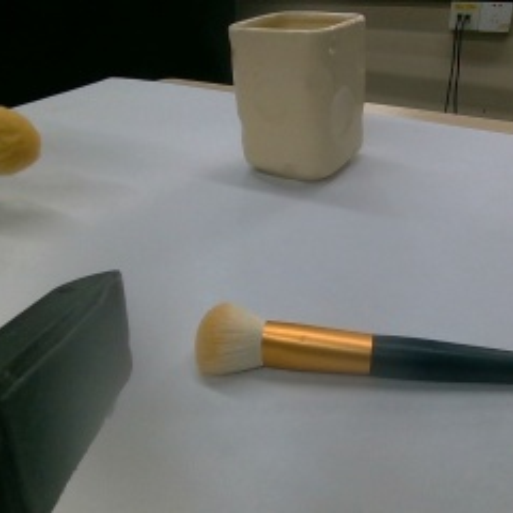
**Question:** Okay, so there's the gold ferrule at (302, 347). Is the cup at (298, 69) closer to the camera than that, or farther?
**Answer:** farther

**Question:** If the cup at (298, 69) stays put, does the makeup brush at (244, 343) need a nudge closer to the camera or farther from the camera to meet it?
**Answer:** farther

**Question:** Is the gold ferrule at (302, 347) wider than a width of 40 millimetres? Return a boolean.
**Answer:** false

